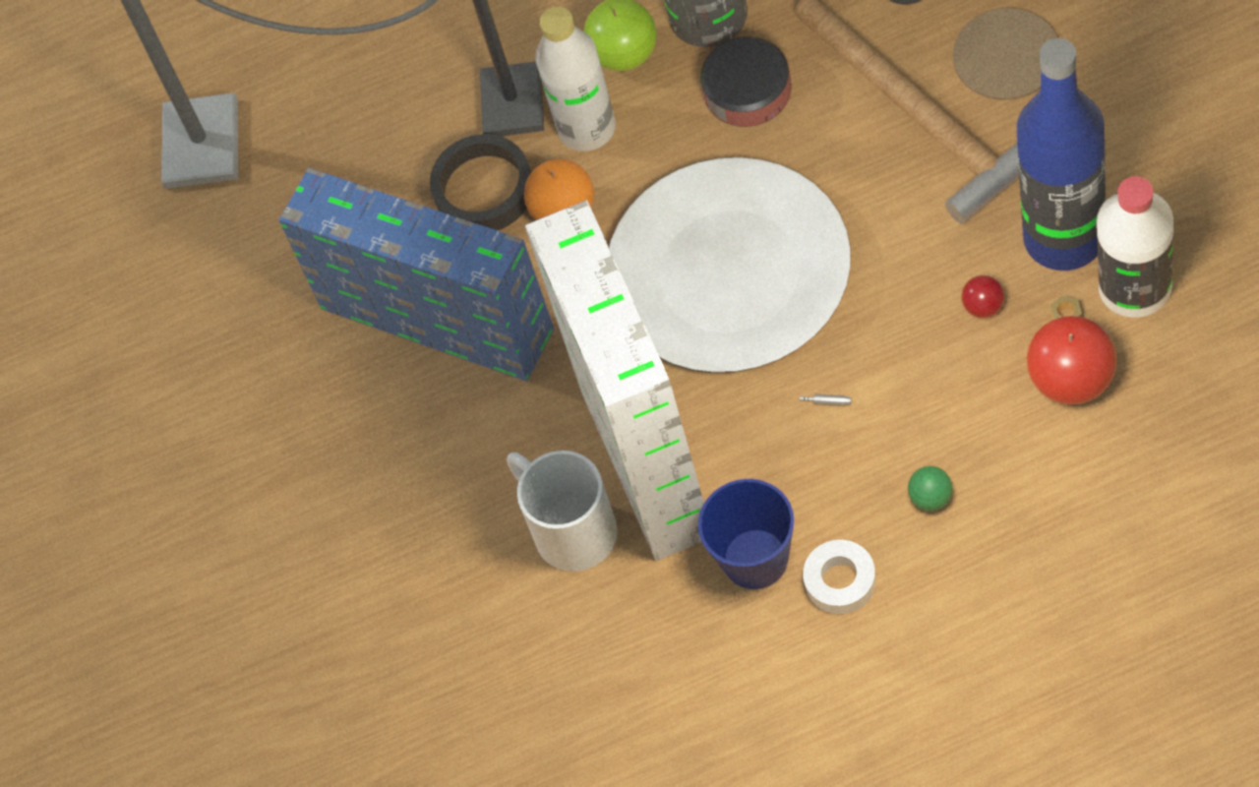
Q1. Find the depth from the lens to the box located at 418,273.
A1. 273 cm

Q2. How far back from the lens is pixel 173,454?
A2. 286 cm

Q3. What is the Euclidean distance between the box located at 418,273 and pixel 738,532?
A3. 36 cm

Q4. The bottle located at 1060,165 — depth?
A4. 265 cm

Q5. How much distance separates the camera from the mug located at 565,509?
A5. 277 cm

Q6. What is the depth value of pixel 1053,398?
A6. 272 cm

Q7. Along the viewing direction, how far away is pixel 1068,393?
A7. 271 cm

